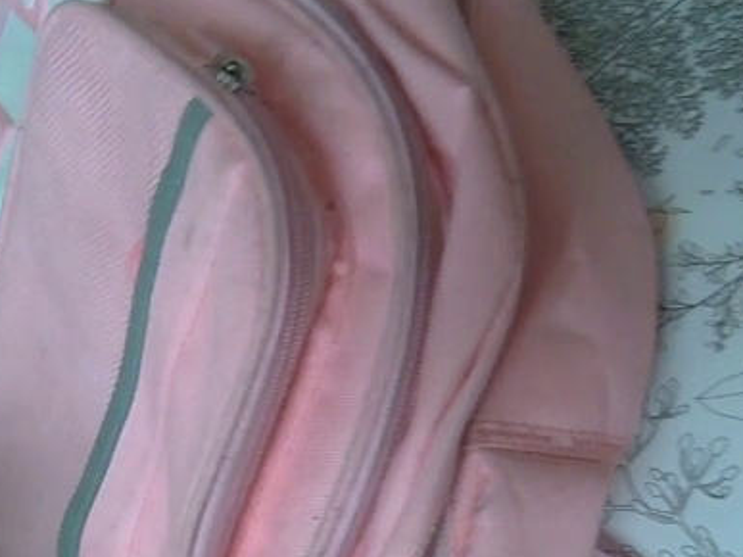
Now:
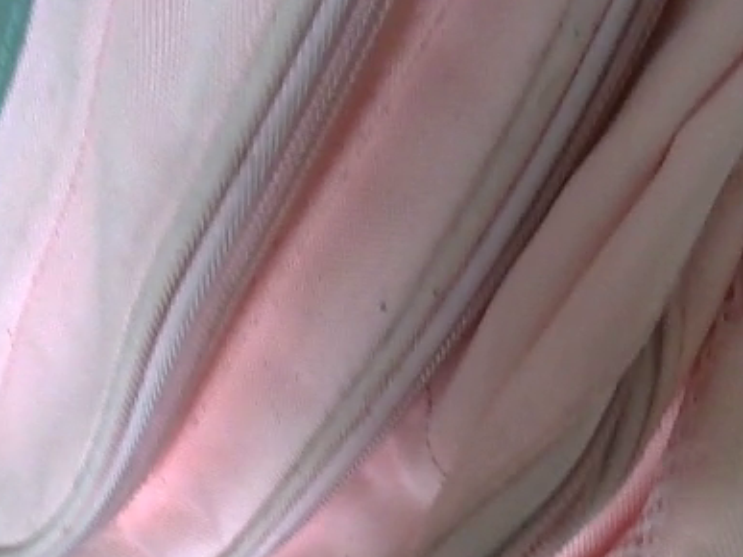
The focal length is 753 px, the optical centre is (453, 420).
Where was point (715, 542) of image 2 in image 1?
out of view
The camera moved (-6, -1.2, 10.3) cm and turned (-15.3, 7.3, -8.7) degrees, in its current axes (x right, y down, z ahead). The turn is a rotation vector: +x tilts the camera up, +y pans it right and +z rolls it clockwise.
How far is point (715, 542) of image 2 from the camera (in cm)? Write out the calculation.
Same point in image 1: out of view, so can't triangulate
Depth ≈ 10.6 cm
